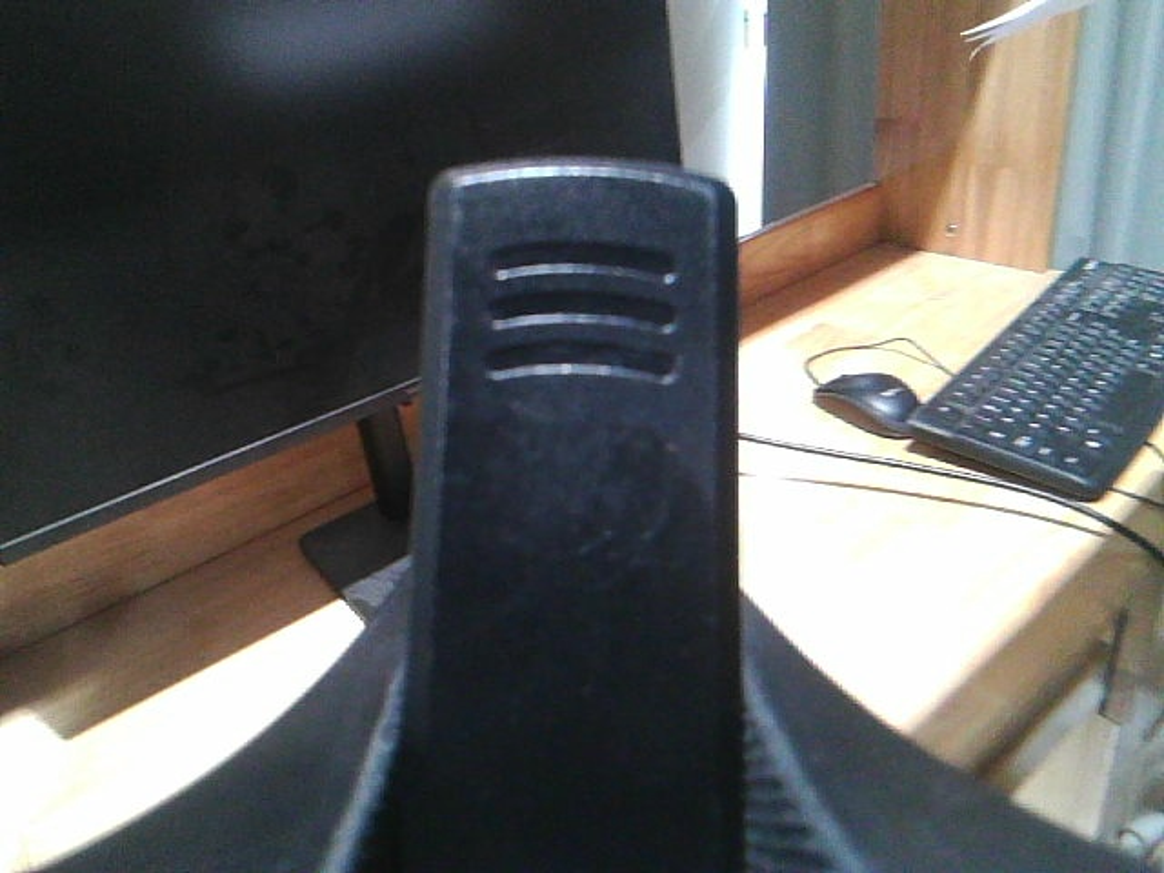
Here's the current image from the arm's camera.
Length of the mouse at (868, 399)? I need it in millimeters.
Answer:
Maybe 84 millimeters.
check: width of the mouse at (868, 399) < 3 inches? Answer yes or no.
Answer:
Yes
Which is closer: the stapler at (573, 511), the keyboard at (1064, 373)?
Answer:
the stapler
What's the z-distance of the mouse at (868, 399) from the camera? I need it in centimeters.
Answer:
It's roughly 79.9 centimeters from the lens.
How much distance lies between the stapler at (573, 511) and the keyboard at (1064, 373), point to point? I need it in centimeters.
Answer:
Around 83.4 centimeters, point to point.
